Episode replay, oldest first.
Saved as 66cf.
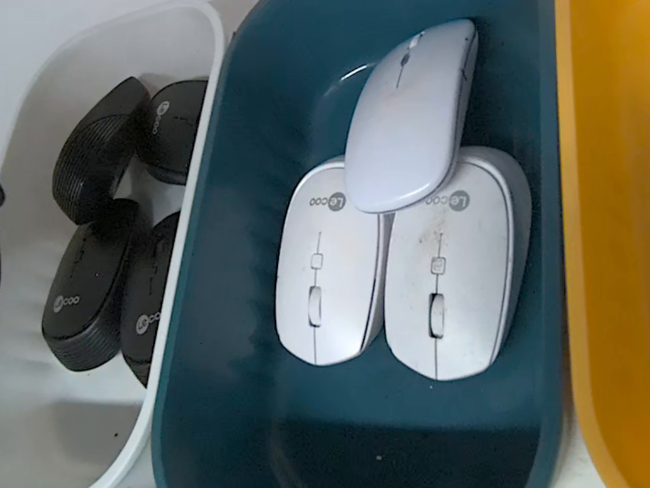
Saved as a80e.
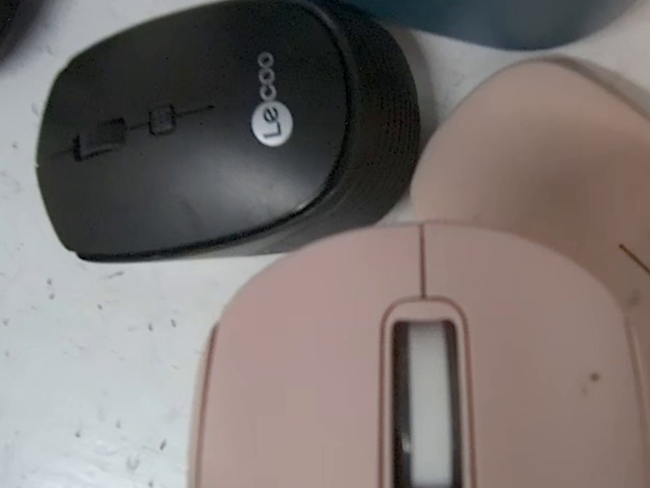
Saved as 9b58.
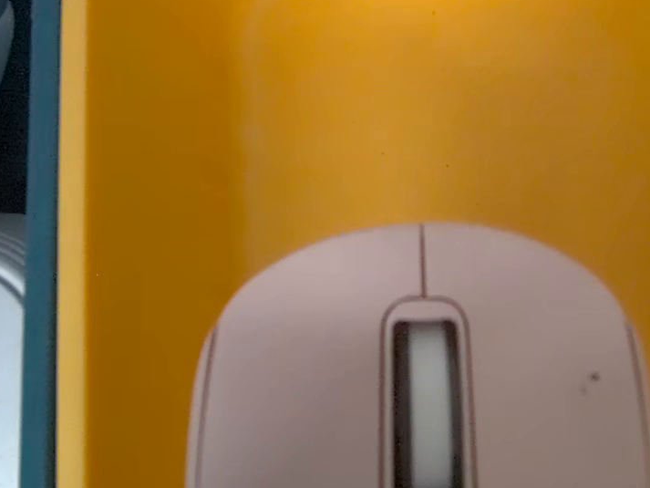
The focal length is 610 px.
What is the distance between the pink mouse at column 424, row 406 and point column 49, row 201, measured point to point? 9.1 cm.
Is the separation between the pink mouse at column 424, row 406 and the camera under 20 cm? Yes.
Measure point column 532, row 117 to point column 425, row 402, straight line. 12.4 cm.
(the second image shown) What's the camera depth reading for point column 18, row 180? 19.0 cm.
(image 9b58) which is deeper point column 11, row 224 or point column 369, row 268 Point column 11, row 224.
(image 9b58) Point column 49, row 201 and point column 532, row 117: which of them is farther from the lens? Point column 532, row 117.
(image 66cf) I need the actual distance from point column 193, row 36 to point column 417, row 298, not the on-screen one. 21.0 cm.
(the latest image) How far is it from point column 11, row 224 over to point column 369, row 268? 14.0 cm.
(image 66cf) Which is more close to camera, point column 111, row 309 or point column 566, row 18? Point column 566, row 18.
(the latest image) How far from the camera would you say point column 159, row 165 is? 15.2 cm.
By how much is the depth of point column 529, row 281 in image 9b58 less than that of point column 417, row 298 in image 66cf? 18.3 cm.
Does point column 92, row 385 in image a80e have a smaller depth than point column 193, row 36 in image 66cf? Yes.
